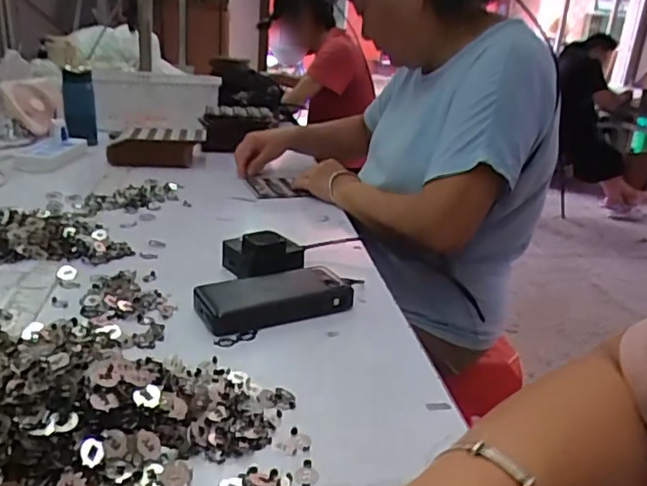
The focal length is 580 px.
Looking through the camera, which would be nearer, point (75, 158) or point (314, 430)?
point (314, 430)

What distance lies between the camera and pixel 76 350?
19.89 inches

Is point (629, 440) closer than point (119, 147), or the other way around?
point (629, 440)

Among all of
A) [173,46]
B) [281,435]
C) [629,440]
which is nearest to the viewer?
[629,440]

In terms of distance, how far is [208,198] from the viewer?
0.97 meters

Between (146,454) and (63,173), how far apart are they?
875 mm

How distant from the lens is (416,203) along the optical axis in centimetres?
82.1

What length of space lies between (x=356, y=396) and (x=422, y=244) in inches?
15.49

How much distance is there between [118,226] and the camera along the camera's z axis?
0.81m

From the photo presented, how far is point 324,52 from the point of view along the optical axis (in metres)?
2.08

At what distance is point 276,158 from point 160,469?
2.713ft

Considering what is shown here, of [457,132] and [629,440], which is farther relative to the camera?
[457,132]

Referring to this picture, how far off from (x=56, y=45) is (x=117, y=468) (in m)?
1.82

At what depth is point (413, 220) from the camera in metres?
0.82

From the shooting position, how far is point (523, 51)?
839mm

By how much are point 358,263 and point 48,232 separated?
0.40 meters

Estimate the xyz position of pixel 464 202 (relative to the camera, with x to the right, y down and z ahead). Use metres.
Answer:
(0.190, -0.054, 0.783)

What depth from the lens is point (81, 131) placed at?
1238 millimetres

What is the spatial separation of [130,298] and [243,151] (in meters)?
0.59

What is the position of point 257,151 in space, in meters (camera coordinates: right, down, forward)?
(-0.130, -0.179, 1.149)

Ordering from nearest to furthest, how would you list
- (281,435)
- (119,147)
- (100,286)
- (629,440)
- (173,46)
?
1. (629,440)
2. (281,435)
3. (100,286)
4. (119,147)
5. (173,46)

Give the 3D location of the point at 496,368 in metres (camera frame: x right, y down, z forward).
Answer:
(0.312, 0.226, 1.050)

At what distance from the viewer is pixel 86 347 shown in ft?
1.66
